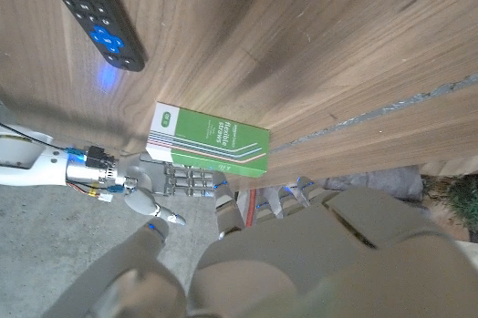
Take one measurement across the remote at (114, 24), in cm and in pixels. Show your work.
Real size ~ 4.1 cm
Edges: (93, 41), (127, 16)
Apparent size = sqrt((127 - 93)**2 + (41 - 16)**2) = 42 px
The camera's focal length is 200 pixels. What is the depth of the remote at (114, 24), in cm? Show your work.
Depth = focal length * real size / apparent size = 200 * 4.1 / 42 = 19.5 cm
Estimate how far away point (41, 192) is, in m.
0.642
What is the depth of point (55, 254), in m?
0.637
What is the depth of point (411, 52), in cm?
20.0
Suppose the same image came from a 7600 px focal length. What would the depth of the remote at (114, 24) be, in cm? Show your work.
Depth = focal length * real size / apparent size = 7600 * 4.1 / 42 = 741.9 cm
